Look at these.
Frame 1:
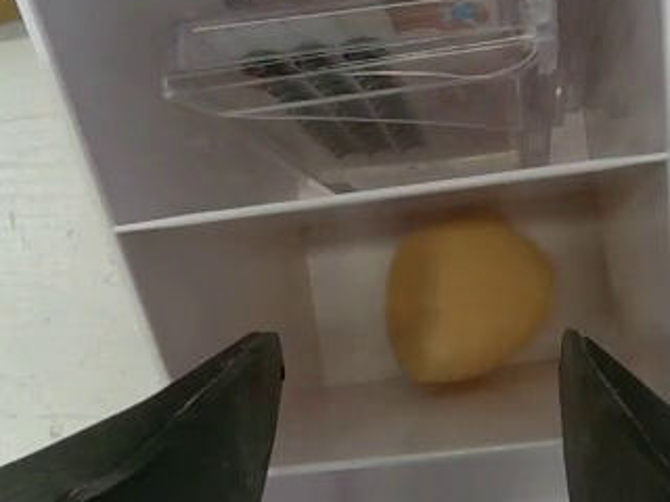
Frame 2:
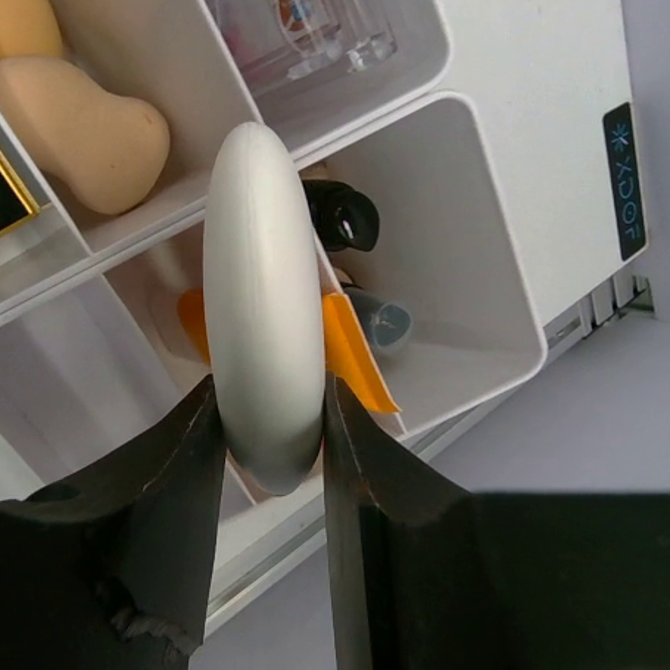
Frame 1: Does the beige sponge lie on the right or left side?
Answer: right
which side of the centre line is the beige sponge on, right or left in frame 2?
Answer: left
